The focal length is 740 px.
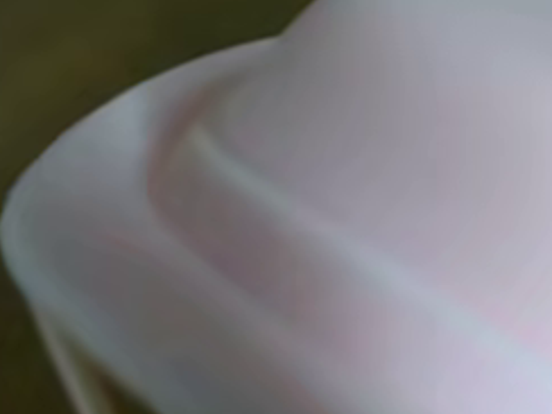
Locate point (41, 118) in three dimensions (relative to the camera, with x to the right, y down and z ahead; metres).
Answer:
(-0.098, -0.038, 0.345)

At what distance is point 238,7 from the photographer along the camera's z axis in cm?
34.0

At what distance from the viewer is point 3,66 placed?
0.36 m

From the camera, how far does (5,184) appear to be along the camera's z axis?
13.30 inches

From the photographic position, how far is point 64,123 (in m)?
0.34

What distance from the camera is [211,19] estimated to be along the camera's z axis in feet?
1.12

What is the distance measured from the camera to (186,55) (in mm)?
338

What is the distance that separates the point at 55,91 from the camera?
1.142 ft

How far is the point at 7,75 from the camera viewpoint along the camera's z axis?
0.36 metres

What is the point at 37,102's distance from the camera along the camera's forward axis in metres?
0.35
